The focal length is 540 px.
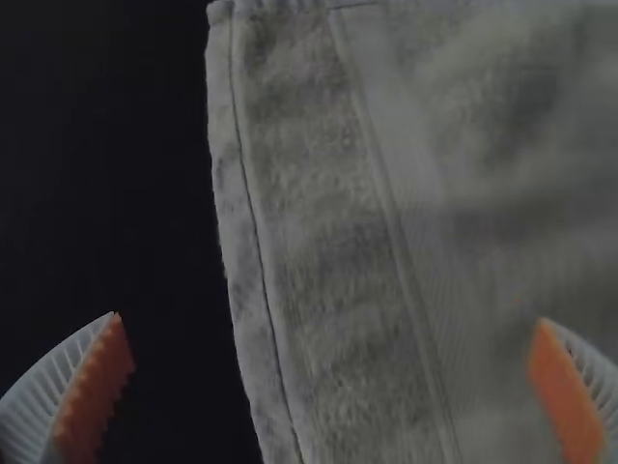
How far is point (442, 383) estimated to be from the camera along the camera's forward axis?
0.189 meters

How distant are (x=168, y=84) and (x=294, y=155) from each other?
2.78 inches

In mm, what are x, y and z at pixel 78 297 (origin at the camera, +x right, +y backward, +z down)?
(-101, -188, 22)

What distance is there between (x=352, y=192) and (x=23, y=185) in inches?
5.83

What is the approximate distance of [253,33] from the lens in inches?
9.22

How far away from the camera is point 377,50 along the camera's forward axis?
9.34 inches

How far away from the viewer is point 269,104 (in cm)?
22.1

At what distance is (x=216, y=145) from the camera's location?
21.3 centimetres

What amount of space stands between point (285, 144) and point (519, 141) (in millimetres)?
104

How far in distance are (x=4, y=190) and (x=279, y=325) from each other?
143 millimetres

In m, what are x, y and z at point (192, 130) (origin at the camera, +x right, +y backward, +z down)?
(-0.060, -0.217, -0.047)

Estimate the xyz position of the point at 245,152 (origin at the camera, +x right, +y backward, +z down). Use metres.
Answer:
(-0.035, -0.212, -0.036)

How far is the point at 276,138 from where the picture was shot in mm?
216

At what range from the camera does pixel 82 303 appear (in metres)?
0.187

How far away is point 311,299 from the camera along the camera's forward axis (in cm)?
19.5

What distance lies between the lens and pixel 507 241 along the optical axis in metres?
0.209

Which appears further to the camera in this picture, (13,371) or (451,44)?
(451,44)

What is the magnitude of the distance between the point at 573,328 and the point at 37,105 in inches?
10.48

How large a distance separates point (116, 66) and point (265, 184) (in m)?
0.101
